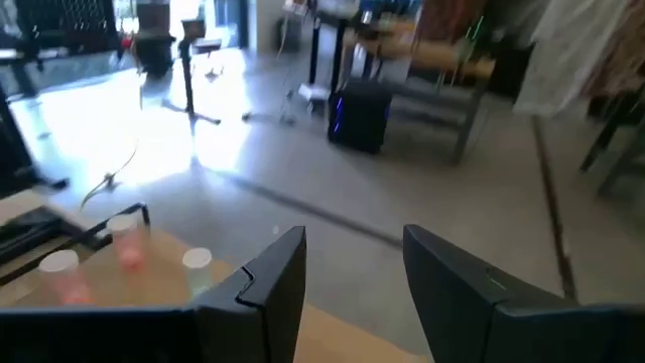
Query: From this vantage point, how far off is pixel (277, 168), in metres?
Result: About 2.552 m
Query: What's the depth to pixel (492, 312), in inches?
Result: About 2.3 in
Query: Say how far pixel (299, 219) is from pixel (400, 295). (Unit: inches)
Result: About 30.4 in
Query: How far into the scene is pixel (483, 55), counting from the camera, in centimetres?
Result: About 266.1 cm
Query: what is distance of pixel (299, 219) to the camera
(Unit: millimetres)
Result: About 2075 mm
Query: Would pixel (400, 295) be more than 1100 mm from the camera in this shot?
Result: Yes
